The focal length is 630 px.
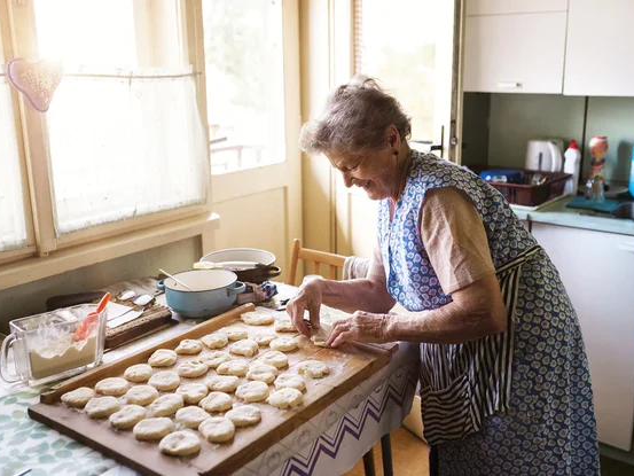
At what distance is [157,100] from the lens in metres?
2.11

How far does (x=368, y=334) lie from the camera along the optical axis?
4.84 feet

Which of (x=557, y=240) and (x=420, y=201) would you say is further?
(x=557, y=240)

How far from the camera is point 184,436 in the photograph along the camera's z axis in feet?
3.80

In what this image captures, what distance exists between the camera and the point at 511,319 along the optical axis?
1468 millimetres

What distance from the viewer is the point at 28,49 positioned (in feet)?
5.60

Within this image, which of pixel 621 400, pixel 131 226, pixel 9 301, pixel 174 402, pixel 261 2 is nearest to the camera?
pixel 174 402

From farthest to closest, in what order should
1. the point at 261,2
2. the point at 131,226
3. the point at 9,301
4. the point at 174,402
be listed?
the point at 261,2, the point at 131,226, the point at 9,301, the point at 174,402

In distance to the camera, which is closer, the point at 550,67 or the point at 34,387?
the point at 34,387

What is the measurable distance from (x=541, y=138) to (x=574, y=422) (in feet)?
5.72

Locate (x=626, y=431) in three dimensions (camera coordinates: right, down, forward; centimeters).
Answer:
(119, 75, 246)

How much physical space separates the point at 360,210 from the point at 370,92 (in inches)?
67.8

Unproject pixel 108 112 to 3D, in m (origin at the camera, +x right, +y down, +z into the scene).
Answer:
(-0.64, -0.39, 1.95)

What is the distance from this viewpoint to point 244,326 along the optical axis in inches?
66.0

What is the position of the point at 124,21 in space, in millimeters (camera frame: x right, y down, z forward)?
(-664, -747, 2182)

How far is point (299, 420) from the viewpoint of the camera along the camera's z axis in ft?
4.05

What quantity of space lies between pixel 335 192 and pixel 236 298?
5.03 ft

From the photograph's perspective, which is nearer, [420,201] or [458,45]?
[420,201]

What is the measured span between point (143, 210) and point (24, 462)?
1.09 metres

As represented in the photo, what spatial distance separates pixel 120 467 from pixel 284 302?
795 millimetres

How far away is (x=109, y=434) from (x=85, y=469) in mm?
88

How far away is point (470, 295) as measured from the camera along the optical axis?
134 centimetres

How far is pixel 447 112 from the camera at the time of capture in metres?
2.69
